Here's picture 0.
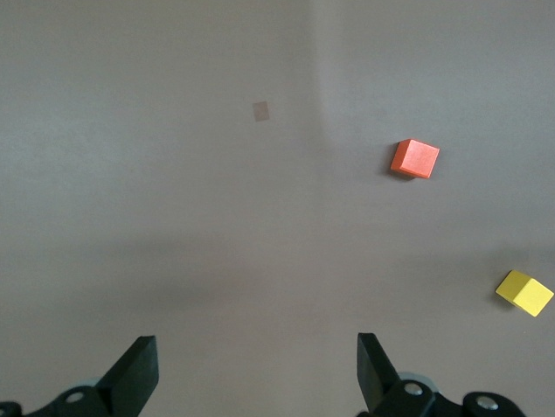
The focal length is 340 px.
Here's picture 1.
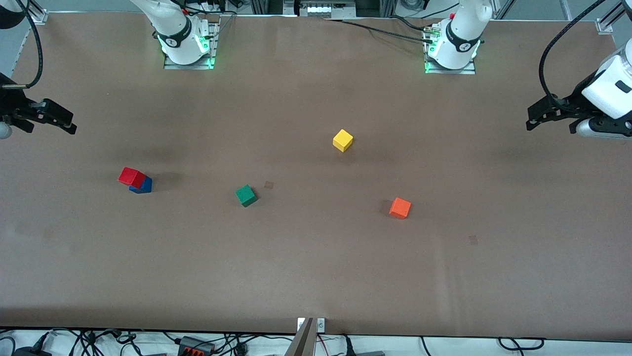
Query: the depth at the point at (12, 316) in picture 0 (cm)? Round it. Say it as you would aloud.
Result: Fifty-nine centimetres.
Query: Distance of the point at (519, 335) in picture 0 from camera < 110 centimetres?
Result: Yes.
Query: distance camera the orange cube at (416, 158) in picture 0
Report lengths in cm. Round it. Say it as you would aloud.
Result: Fifty-two centimetres.
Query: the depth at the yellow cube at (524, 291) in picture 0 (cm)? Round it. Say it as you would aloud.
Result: Fifty-four centimetres.
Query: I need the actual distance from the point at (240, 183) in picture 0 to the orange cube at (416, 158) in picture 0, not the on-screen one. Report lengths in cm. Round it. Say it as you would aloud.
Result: Twenty-eight centimetres.
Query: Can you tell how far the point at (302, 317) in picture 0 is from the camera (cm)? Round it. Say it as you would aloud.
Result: Fifty-nine centimetres.
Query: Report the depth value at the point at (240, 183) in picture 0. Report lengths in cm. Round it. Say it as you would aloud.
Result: Fifty-seven centimetres.
